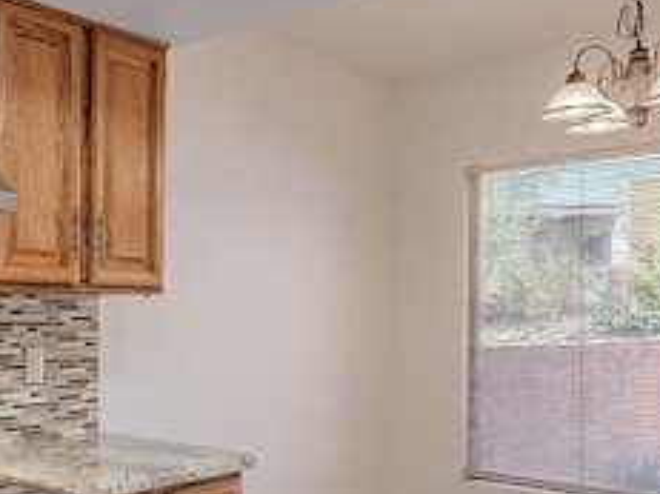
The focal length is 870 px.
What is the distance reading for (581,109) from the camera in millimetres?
2916

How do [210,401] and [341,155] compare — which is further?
[341,155]

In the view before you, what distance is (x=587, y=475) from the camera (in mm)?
4132

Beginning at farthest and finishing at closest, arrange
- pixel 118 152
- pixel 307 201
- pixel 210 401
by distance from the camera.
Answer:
pixel 307 201, pixel 210 401, pixel 118 152

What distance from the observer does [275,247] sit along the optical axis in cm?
379

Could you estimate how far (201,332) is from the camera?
10.9 ft

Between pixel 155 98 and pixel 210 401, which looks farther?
pixel 210 401

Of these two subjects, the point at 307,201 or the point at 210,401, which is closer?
the point at 210,401

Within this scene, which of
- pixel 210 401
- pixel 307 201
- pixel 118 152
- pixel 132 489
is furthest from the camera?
pixel 307 201

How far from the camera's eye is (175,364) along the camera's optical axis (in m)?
3.18

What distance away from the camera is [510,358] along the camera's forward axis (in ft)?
14.3

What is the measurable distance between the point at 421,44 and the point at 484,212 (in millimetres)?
895

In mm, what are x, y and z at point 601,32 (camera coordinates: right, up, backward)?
(1055, 871, -4062)

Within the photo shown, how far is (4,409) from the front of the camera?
7.93 ft

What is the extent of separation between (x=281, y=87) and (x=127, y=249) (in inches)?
60.6

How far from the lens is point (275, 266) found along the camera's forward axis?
3.78 m

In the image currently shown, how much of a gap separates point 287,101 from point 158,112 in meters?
1.29

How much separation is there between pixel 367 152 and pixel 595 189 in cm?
100

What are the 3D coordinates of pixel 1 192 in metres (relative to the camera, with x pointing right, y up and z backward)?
(-0.77, 0.13, -1.96)

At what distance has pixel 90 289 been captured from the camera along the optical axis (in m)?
2.42

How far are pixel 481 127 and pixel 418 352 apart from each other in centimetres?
112

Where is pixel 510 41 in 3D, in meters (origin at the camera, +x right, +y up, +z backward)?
(0.72, 0.87, -4.12)

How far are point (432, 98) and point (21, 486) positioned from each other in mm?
3231
